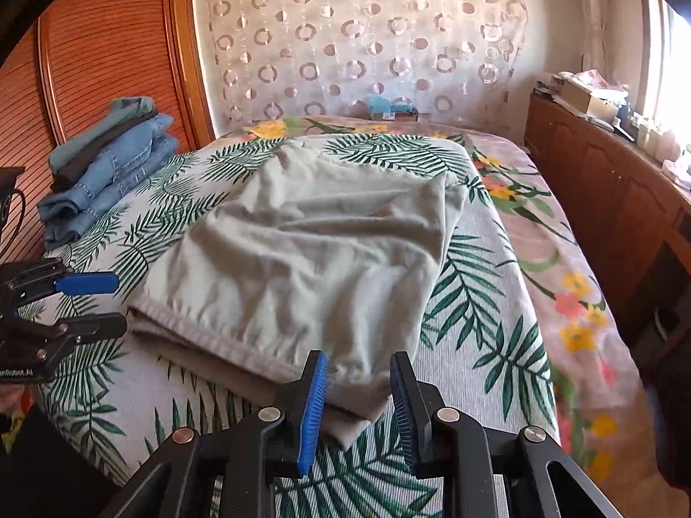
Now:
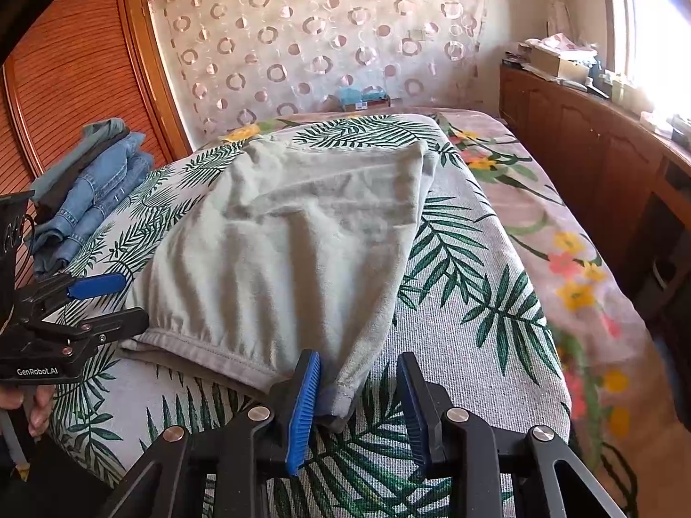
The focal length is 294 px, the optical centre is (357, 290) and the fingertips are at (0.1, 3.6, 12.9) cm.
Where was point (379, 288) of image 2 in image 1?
[400, 324]
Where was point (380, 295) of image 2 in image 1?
[400, 332]
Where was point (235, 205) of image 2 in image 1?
[260, 208]
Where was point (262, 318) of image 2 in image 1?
[282, 324]
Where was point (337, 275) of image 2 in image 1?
[360, 298]
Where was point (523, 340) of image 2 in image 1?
[527, 391]
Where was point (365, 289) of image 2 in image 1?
[386, 318]
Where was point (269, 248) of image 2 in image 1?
[294, 258]
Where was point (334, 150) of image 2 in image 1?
[365, 167]
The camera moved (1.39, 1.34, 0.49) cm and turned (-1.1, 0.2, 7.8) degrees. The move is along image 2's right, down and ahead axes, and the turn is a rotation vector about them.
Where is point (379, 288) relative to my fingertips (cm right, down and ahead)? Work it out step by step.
In image 1: (400, 324)
Lens distortion: small
With the camera's turn undone = (400, 324) rotated by (1.1, -0.2, -7.8) degrees = (403, 312)
Shift in x = 403 - 379 = 24 px
Pixels from centre = 403 - 357 = 46 px
Depth = (focal length * move right - pixels from centre * move ahead) / shift = (294 * 1.39 - 46 * 0.49) / 24 = (408.66 - 22.54) / 24 = 386.12 / 24 = 16.1 cm
Right of the camera = (x - centre x) * depth / focal length = (379 - 357) * 16.1 / 294 = 1.2 cm
Down from the camera = (y - centre y) * depth / focal length = (288 - 290) * 16.1 / 294 = -0.1 cm
From the fingertips = (right, down, depth) - fingertips = (1.2, -0.1, 16.1) - (0.1, 3.6, 12.9) = (1.1, -3.7, 3.2) cm
Would the fingertips close on that exact spot? no
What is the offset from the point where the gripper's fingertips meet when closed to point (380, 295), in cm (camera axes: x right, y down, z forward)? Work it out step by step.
In image 1: (400, 332)
Lens distortion: small
With the camera's turn undone = (400, 332) rotated by (1.1, -0.2, -7.8) degrees = (404, 320)
Shift in y = 320 - 295 = 25 px
Pixels from centre = 320 - 290 = 30 px
Depth = (focal length * move down - pixels from centre * move ahead) / shift = (294 * 1.34 - 30 * 0.49) / 25 = (393.96 - 14.7) / 25 = 379.26 / 25 = 15.2 cm
Right of the camera = (x - centre x) * depth / focal length = (380 - 357) * 15.2 / 294 = 1.2 cm
Down from the camera = (y - centre y) * depth / focal length = (295 - 290) * 15.2 / 294 = 0.3 cm
From the fingertips = (right, down, depth) - fingertips = (1.2, 0.3, 15.2) - (0.1, 3.6, 12.9) = (1.1, -3.3, 2.3) cm
Would the fingertips close on that exact spot? no
